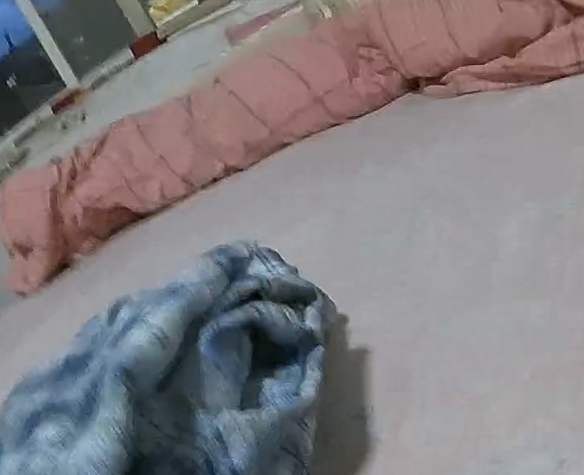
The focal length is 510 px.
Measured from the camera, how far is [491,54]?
0.727m

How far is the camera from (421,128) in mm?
659

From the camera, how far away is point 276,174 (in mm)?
773

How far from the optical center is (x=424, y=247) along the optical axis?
34.1 cm

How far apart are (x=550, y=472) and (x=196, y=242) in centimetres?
53.8

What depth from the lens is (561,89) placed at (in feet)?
1.853

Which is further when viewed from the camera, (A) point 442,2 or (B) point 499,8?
(A) point 442,2

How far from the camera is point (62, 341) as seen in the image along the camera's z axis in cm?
54.3

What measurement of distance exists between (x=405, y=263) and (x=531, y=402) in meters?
0.165

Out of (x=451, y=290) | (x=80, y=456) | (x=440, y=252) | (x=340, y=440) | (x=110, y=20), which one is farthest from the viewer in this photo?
(x=110, y=20)

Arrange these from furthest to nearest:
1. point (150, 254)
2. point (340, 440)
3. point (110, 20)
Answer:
point (110, 20)
point (150, 254)
point (340, 440)

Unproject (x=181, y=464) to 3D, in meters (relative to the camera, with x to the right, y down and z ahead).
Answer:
(-0.033, 0.066, 0.135)

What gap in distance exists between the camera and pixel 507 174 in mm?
396

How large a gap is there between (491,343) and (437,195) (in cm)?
21.9

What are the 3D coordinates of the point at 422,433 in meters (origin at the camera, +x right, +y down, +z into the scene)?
(0.053, 0.076, 0.186)

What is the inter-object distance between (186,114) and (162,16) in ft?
1.504

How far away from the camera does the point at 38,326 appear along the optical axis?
0.677 m

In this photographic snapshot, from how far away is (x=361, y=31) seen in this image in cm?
92.2

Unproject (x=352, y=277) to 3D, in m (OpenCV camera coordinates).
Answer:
(0.041, 0.027, 0.345)

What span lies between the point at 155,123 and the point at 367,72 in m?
0.430

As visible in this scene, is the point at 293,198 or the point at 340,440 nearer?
the point at 340,440

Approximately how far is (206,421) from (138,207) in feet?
2.904
